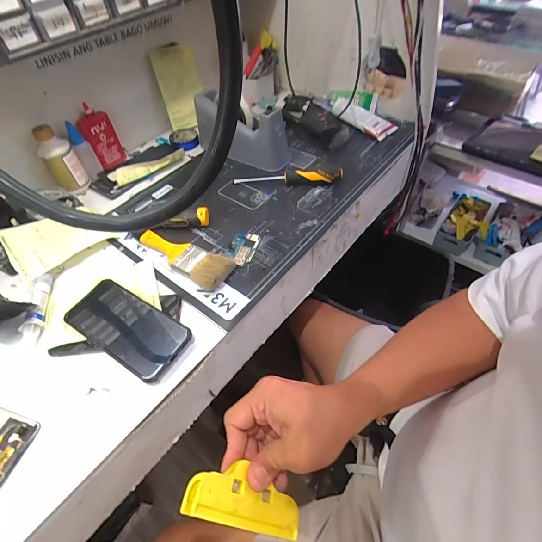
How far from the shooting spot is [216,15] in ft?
0.726

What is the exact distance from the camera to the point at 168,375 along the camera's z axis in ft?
1.282

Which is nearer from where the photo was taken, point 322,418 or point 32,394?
point 322,418

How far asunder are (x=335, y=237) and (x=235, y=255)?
17.5cm

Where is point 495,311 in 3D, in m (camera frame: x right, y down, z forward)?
(0.244, 0.045, 0.358)

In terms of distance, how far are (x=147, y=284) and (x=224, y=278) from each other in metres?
0.111

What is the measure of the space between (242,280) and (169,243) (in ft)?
0.432

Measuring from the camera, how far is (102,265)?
0.499 m

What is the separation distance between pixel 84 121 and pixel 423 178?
1.144 m

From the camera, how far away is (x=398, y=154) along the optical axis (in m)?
0.622

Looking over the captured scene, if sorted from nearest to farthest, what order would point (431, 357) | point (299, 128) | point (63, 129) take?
point (431, 357)
point (63, 129)
point (299, 128)

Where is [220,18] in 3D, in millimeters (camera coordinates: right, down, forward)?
(-34, -170, 221)

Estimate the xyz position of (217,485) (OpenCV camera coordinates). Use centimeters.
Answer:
(-4.3, 17.3, 26.4)

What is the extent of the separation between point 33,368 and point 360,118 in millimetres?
721

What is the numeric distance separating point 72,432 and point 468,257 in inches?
45.38

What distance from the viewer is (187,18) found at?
665 mm

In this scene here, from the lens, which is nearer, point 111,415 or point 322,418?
point 322,418

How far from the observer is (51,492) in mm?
326

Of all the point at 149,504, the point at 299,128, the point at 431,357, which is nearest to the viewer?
the point at 431,357

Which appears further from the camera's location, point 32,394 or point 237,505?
point 32,394

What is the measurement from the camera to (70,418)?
36.9 cm

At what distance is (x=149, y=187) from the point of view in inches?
25.08

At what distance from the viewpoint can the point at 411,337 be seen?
1.189ft
